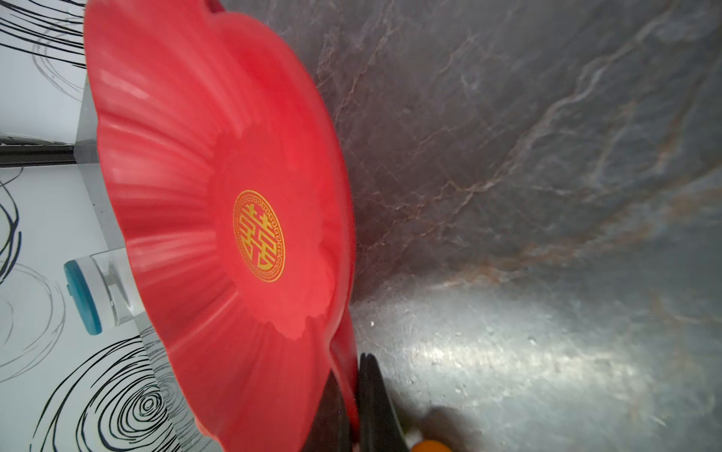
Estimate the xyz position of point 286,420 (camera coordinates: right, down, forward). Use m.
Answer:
(-0.039, 0.107, 0.148)

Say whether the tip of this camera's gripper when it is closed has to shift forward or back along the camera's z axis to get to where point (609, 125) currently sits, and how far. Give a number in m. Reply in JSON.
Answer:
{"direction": "back", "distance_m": 0.022}

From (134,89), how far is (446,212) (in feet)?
0.619

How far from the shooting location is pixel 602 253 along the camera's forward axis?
79 mm

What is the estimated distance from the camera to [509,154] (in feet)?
0.288

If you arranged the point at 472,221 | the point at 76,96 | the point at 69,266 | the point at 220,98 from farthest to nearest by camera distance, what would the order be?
1. the point at 76,96
2. the point at 69,266
3. the point at 220,98
4. the point at 472,221

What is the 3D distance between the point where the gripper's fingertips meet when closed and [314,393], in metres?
0.052

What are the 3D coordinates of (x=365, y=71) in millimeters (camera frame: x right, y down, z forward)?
(6, -63, 112)

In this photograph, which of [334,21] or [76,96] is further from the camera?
[76,96]

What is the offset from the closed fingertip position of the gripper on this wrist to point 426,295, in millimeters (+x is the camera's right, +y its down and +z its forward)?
(36, -19, 24)

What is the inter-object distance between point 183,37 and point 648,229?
0.608ft

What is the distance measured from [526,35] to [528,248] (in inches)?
2.56

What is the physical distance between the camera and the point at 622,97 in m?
0.070

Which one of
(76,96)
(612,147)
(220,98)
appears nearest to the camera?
(612,147)

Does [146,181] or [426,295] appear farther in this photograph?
[146,181]

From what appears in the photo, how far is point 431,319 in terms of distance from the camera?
120 millimetres

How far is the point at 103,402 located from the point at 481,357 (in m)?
0.765

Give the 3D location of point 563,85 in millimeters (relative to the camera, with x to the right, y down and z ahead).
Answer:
(64, -39, 76)

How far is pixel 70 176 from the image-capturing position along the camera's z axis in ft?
1.810

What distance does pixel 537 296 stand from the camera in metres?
0.092

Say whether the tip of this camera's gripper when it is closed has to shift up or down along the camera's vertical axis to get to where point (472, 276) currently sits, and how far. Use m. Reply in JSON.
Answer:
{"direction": "up", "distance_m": 0.030}

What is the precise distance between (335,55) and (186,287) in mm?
205

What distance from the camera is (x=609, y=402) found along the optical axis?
3.42 inches

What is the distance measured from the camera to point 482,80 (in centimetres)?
8.8

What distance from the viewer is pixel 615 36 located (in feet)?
0.224
